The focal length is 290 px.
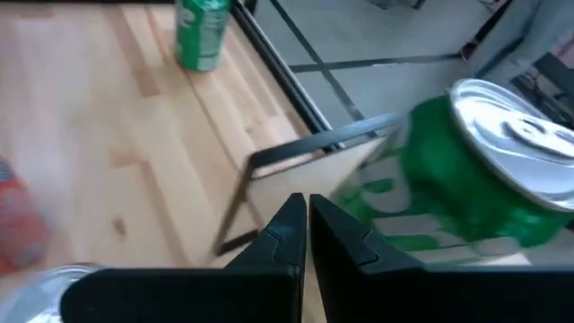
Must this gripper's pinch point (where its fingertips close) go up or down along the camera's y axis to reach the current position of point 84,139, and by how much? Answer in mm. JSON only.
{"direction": "up", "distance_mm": 41}

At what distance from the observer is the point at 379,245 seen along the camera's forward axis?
2.65 inches

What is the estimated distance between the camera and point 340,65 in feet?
6.944

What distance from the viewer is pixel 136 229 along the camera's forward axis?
29.6 centimetres

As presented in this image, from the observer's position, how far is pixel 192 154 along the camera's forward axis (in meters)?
0.365

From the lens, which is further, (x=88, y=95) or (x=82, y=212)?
(x=88, y=95)

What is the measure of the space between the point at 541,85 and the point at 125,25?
2.916m

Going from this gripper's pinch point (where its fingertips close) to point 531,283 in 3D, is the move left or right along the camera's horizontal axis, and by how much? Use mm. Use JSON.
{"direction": "right", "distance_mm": 19}

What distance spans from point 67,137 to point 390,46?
267.2cm

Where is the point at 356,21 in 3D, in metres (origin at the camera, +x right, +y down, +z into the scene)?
(0.631, -1.227, 2.587)

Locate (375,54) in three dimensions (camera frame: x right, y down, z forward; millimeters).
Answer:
(730, -853, 2369)

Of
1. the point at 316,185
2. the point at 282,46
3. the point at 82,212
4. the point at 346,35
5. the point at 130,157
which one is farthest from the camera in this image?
the point at 346,35

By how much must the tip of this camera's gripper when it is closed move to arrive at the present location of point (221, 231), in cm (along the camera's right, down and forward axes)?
(-6.6, 4.5, 14.7)

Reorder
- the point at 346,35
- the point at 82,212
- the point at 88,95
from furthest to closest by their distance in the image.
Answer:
1. the point at 346,35
2. the point at 88,95
3. the point at 82,212

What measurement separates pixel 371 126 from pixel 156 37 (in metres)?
0.398

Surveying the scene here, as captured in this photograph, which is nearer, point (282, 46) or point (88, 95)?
point (88, 95)

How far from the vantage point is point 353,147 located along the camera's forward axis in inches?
9.86

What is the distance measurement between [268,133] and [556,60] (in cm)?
260.5

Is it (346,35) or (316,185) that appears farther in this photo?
(346,35)

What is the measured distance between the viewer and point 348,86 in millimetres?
2001

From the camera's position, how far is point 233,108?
430 millimetres

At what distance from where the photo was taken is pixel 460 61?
2819 mm

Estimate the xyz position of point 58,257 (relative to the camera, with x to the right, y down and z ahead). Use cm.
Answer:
(-20.5, 8.8, 26.1)

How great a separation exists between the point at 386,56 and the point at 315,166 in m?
2.470

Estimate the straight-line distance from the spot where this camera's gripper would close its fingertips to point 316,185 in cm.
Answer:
10.8

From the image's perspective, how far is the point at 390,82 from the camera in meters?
2.211

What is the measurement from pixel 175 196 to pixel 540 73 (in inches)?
117.79
